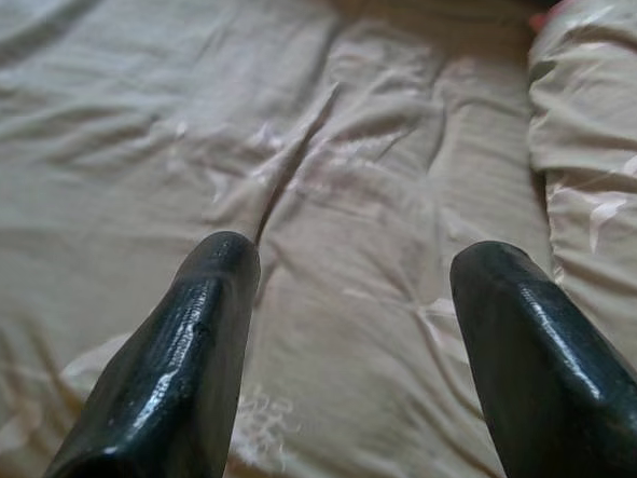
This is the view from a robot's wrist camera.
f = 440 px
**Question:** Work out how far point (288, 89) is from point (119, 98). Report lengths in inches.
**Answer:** 6.7 inches

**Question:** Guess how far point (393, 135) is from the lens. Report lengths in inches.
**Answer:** 18.4 inches

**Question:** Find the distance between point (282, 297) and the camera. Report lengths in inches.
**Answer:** 13.9 inches

